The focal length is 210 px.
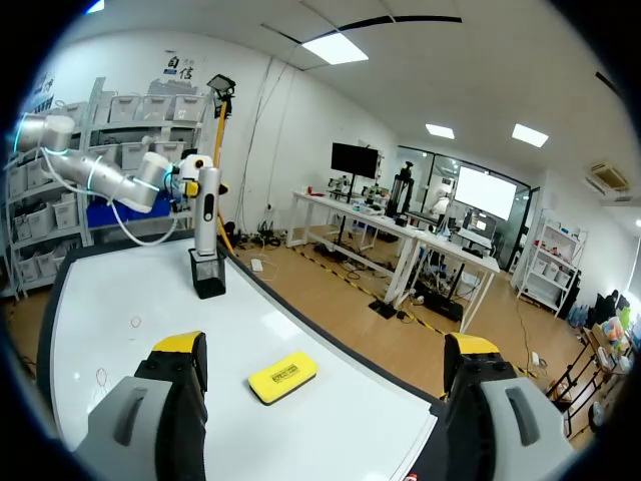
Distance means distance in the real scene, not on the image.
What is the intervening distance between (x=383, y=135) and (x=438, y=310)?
14.367 feet

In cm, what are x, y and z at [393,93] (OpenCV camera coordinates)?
(116.2, -260.6, 281.2)

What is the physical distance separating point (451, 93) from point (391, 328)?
3263 mm

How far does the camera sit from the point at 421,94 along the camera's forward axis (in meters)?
2.516

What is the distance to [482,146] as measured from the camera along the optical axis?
11.461 ft

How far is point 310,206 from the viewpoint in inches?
112.79

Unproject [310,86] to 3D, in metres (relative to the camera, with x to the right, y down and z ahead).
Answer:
(-0.234, -2.542, 2.687)

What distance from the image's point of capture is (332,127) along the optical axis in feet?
11.050

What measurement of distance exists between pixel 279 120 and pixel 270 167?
2.340ft

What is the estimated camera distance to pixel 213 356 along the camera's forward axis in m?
0.289

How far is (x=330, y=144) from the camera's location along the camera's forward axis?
136.94 inches

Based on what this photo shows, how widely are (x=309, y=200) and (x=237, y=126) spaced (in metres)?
1.349

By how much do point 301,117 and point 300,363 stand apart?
3341 mm

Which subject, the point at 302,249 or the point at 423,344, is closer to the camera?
the point at 423,344

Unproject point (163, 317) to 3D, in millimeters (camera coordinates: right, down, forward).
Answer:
(-334, 148, 322)

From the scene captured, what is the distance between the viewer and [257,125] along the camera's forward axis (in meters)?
2.374

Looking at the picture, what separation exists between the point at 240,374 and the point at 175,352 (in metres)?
0.277

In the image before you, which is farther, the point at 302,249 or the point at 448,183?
the point at 448,183

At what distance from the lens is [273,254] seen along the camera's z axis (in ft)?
8.316

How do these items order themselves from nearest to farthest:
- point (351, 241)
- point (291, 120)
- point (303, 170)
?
point (291, 120) < point (303, 170) < point (351, 241)

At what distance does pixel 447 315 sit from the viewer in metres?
1.861

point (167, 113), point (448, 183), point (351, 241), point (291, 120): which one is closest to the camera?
point (167, 113)
